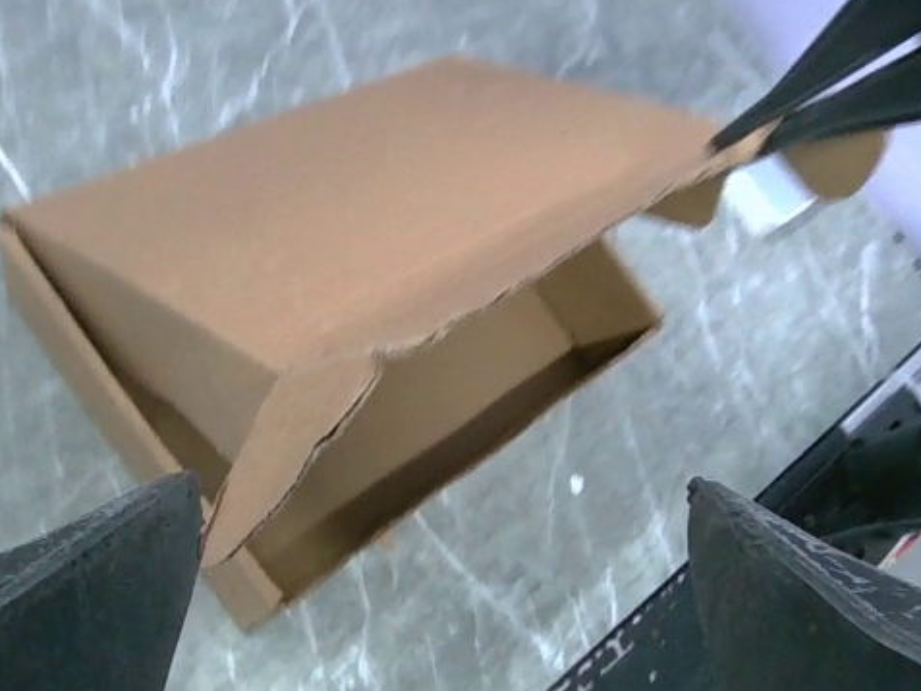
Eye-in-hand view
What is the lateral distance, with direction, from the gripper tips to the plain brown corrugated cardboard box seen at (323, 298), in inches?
Best guess: 1.5 in to the left.
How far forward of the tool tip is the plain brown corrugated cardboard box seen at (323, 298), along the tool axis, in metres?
About 0.093 m, forward only.
